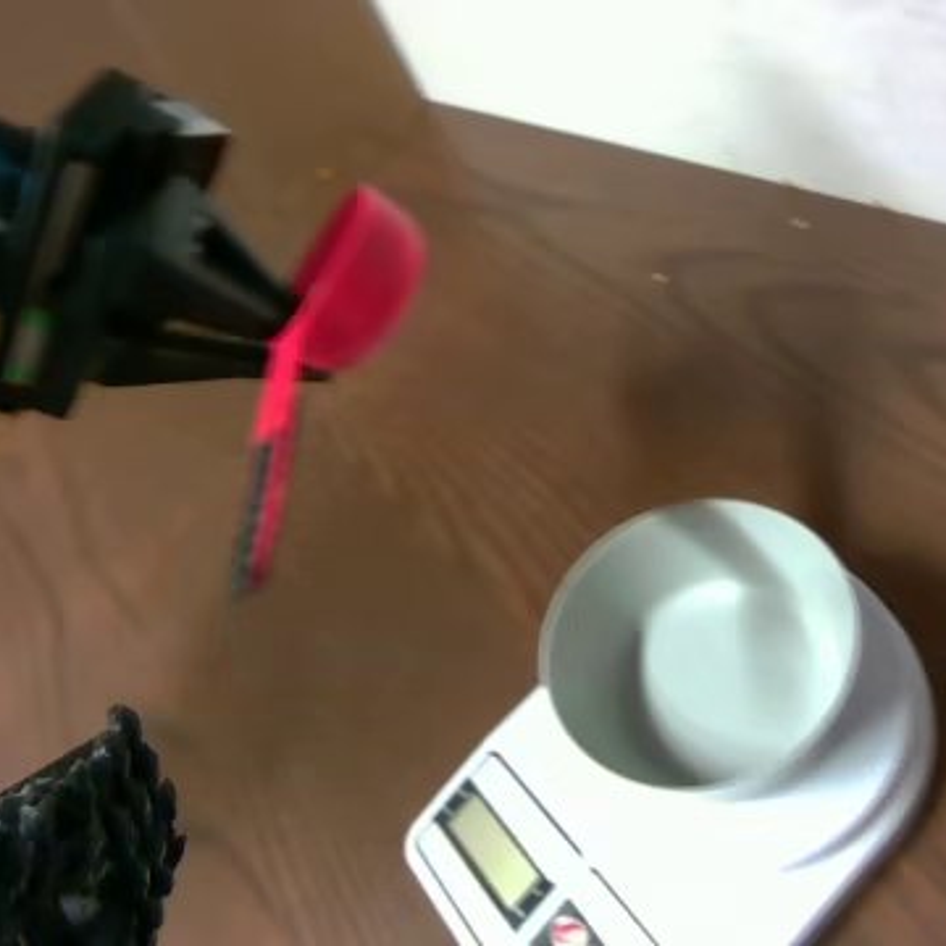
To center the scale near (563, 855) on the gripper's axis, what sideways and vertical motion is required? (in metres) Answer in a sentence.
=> Aligning the claw with the scale near (563, 855) in the gripper's frame takes 0.001 metres right and 0.215 metres down.
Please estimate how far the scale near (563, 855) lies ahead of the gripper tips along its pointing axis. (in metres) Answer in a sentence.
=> The remaining forward travel before the fingers are even with the scale near (563, 855) is 0.177 metres.
